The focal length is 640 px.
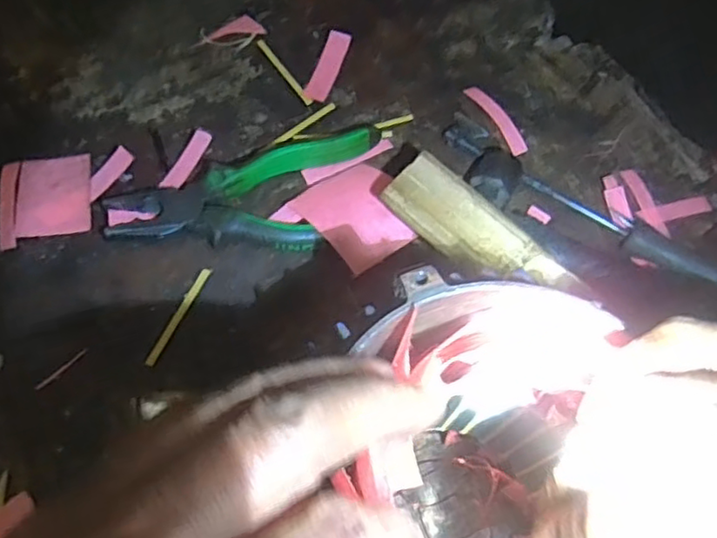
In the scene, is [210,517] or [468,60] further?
[468,60]

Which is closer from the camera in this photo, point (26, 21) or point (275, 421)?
point (275, 421)

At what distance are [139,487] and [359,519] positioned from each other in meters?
0.049

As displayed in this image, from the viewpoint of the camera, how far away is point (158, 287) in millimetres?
400

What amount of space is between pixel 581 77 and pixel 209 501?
1.625 ft

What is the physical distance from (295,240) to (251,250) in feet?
0.108

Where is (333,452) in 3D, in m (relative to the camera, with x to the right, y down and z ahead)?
(-0.006, 0.045, 0.156)

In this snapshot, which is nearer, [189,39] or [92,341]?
[92,341]

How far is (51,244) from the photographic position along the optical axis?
0.406 meters

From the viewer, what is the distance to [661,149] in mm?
503

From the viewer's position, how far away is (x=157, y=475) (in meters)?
0.140

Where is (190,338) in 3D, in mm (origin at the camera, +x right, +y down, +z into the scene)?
(-102, 42, 386)

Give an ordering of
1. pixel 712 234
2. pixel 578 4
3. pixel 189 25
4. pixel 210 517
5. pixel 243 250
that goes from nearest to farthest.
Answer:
pixel 210 517 → pixel 243 250 → pixel 712 234 → pixel 189 25 → pixel 578 4

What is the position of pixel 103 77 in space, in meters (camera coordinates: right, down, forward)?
(-0.195, -0.146, 0.479)

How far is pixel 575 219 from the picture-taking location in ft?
1.488

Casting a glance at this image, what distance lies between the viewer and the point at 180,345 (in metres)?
0.383

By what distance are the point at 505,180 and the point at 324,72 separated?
171mm

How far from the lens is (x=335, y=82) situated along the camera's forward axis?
50.1 cm

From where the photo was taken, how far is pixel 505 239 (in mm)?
395

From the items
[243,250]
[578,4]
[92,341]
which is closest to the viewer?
[92,341]

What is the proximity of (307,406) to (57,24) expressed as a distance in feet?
1.572

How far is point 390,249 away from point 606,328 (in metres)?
0.189

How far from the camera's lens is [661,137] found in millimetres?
506
